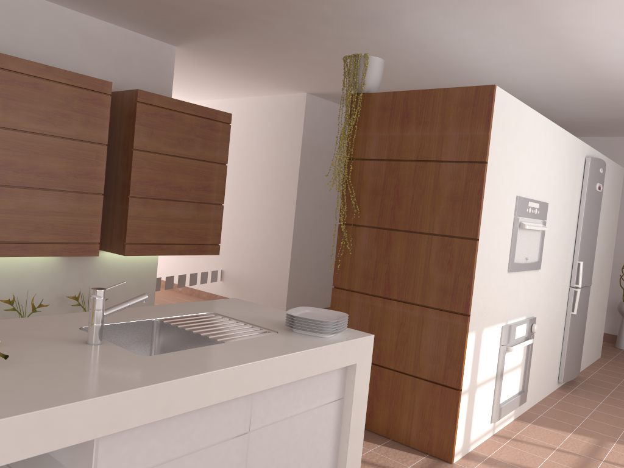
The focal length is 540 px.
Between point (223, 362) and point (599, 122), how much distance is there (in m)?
5.66

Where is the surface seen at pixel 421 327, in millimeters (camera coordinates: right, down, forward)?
(606, 519, 2996)

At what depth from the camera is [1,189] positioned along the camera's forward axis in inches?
127

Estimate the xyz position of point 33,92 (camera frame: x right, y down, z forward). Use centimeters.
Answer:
(-170, -87, 331)

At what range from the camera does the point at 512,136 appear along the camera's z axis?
9.96ft

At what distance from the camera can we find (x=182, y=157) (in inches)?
167

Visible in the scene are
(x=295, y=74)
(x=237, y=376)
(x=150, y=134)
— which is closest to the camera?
(x=237, y=376)

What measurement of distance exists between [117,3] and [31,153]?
1.15m

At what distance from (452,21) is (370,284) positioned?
1684 millimetres

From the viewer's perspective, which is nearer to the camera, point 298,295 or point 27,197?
point 27,197

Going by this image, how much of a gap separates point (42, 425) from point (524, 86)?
4571mm

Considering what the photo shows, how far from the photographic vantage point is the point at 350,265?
3306mm

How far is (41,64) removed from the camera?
10.9 ft

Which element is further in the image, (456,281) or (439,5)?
(439,5)

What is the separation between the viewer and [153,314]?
2.16m

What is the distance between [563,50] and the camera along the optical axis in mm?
3646

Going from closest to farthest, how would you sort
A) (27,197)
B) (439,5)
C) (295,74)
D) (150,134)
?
(439,5)
(27,197)
(150,134)
(295,74)

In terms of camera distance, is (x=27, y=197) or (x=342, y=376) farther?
(x=27, y=197)

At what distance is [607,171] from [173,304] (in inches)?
172

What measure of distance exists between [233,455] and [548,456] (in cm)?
221

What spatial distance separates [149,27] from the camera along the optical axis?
4037 mm

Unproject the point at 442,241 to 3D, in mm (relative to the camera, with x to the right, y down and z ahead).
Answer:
(708, 41, 2927)

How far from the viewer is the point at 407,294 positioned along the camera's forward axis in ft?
10.0
